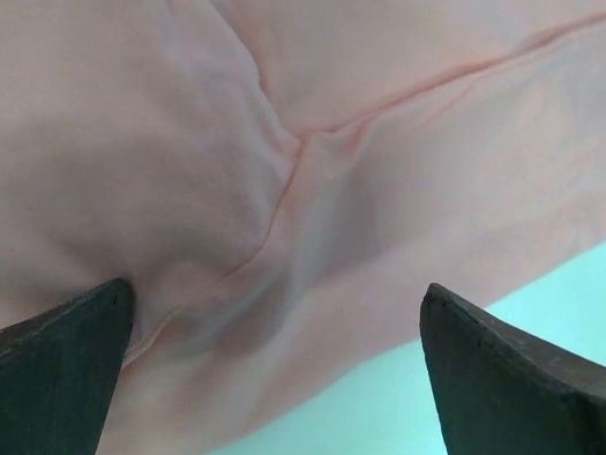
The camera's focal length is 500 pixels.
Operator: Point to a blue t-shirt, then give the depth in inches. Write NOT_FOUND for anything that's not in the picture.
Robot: NOT_FOUND
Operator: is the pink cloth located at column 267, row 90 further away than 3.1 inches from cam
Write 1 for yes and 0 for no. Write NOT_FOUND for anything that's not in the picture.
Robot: 1
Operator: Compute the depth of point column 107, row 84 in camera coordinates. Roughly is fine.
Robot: 5 inches.
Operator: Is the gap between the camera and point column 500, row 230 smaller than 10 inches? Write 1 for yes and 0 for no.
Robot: 1
